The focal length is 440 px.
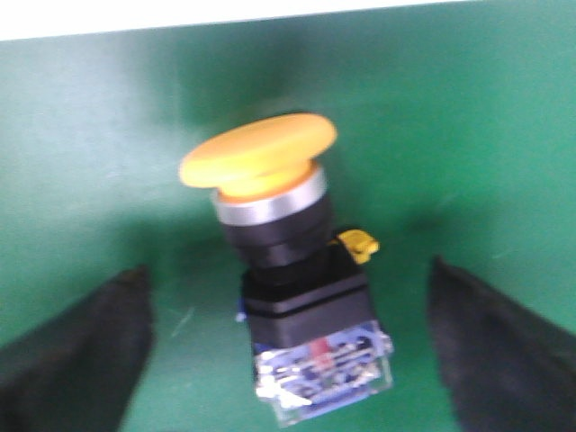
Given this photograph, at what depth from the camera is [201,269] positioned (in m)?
0.136

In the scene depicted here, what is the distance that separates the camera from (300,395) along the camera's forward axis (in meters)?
0.114

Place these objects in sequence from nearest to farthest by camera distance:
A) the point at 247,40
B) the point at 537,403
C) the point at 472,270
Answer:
the point at 537,403 < the point at 247,40 < the point at 472,270

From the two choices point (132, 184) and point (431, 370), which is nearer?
point (132, 184)

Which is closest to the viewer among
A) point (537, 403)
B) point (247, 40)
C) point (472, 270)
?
point (537, 403)

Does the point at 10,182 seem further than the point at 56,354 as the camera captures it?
Yes

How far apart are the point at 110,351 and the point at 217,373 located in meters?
0.063

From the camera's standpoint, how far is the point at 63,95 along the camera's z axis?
11.9cm

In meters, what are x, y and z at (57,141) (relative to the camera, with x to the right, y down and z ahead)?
(-0.063, -0.015, 0.121)

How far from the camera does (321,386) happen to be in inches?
4.57

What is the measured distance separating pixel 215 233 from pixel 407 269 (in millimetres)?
62

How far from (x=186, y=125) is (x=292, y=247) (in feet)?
0.154

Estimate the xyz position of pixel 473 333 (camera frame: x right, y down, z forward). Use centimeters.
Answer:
(3.7, 2.8, 9.0)

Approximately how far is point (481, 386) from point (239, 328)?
0.251 feet

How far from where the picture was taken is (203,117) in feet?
0.409

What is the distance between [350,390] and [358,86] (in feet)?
0.277

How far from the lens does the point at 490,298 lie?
86 mm

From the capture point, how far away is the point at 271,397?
4.43 inches

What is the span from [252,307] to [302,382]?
2.4 centimetres

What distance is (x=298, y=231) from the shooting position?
0.109 metres

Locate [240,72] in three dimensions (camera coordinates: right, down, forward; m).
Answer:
(-0.013, -0.034, 0.123)

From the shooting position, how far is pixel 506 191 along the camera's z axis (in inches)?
5.49

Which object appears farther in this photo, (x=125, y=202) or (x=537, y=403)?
(x=125, y=202)
